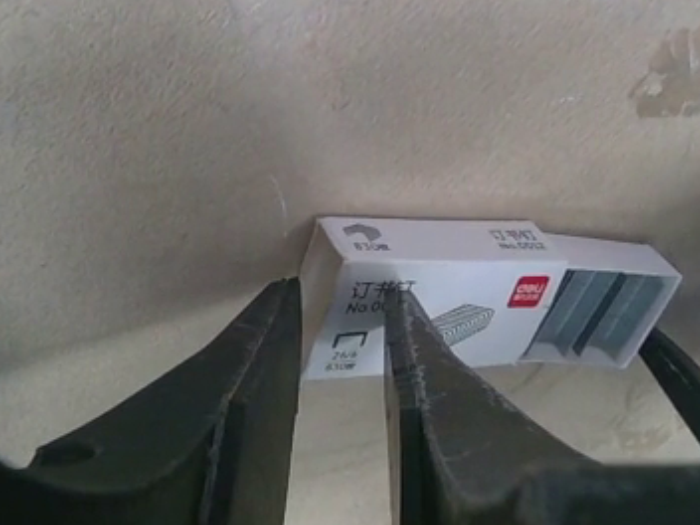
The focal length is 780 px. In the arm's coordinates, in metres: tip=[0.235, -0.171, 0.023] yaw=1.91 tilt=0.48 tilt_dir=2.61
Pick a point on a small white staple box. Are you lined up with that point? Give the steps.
Small white staple box: at (512, 293)
Spot straight below the gripper: (341, 299)
Offset right in the image ≈ 0.037 m
Offset up in the image ≈ -0.008 m
Image right, in the arm's axes = (cos(yaw), sin(yaw)) = (cos(1.91), sin(1.91)) = (-0.333, 0.943)
Image up, in the arm's axes = (-sin(yaw), cos(yaw)) = (-0.943, -0.333)
Move = offset right × image right + offset up × image up = 0.037 × (-0.333, 0.943) + (-0.008) × (-0.943, -0.333) = (-0.005, 0.038) m
New position = tip + move = (0.235, -0.171) + (-0.005, 0.038) = (0.230, -0.133) m
Length of the move = √((-0.005)² + 0.038²) = 0.038 m
Lined up (within 0.02 m)? 0.038 ≥ 0.02, so no
